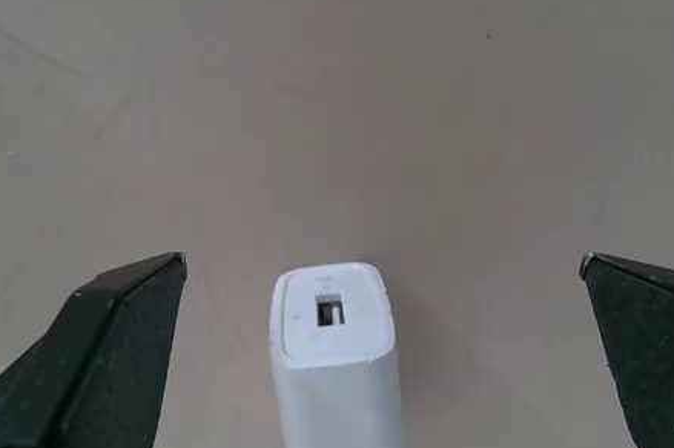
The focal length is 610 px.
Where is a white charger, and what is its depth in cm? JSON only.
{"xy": [340, 425], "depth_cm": 10.7}
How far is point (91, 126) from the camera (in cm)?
12.5
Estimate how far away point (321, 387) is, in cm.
10.4
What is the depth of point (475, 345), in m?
0.139
